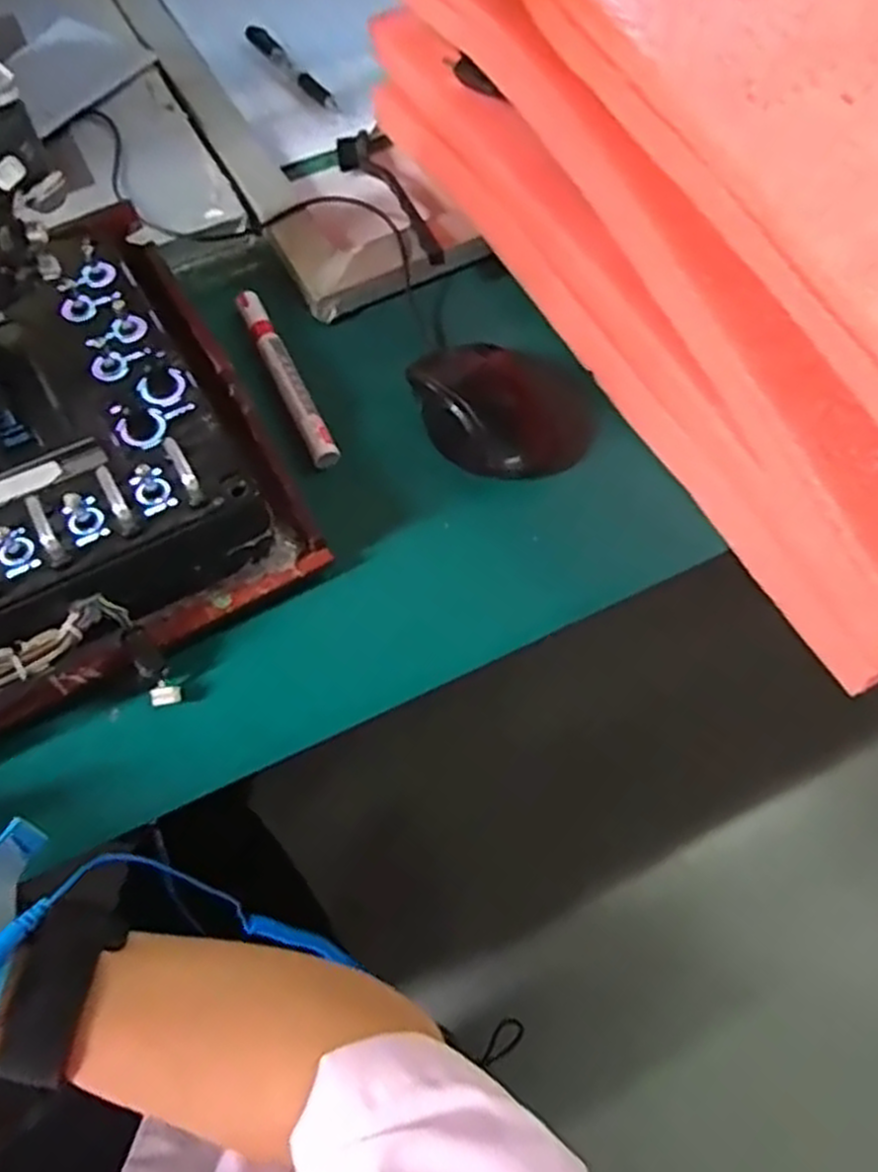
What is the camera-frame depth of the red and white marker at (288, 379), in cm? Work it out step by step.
Opposite edges: (244, 291), (330, 467)
Actual size parallel to the image plane ≈ 11.8 cm
Apparent size = sqrt((330 - 244)^2 + (467 - 291)^2) = 196 px
Focal length ≈ 790 px
Depth = focal length * actual size / apparent size = 790 * 11.8 / 196 = 47.6 cm
